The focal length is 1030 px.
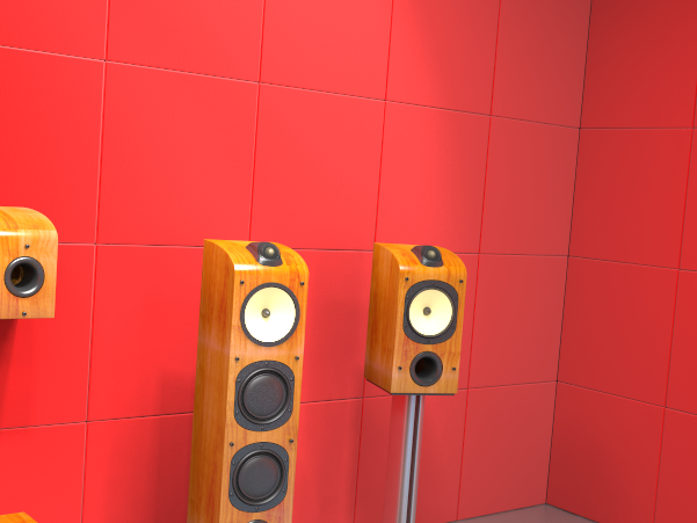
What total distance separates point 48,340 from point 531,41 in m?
2.09

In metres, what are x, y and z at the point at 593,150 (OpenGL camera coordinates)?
(0.94, 0.43, -3.99)

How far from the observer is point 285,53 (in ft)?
10.3

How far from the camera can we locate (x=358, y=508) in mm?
3518

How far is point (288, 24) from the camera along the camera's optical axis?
3145 millimetres

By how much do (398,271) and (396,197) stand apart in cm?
68

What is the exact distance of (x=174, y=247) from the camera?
9.76 ft

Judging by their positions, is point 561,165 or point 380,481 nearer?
point 380,481

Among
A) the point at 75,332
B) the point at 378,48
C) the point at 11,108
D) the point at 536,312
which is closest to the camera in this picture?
the point at 11,108

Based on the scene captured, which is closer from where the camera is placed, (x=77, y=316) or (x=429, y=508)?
(x=77, y=316)

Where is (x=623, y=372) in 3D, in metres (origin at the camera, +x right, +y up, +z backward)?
(1.03, -0.42, -3.86)

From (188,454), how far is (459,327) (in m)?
0.90

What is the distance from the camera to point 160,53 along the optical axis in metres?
2.89

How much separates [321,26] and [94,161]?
88 cm

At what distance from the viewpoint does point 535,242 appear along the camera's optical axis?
12.9 feet

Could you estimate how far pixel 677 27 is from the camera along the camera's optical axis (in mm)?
3705

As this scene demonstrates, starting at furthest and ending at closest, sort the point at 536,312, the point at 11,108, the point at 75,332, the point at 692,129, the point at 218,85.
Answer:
the point at 536,312
the point at 692,129
the point at 218,85
the point at 75,332
the point at 11,108

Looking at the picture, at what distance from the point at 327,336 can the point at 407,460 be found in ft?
1.89

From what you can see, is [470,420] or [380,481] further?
[470,420]

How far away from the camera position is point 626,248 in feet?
12.7

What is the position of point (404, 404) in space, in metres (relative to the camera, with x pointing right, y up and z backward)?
(0.16, -0.41, -2.95)

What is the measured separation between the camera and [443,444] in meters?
3.74

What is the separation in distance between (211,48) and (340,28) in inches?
18.9
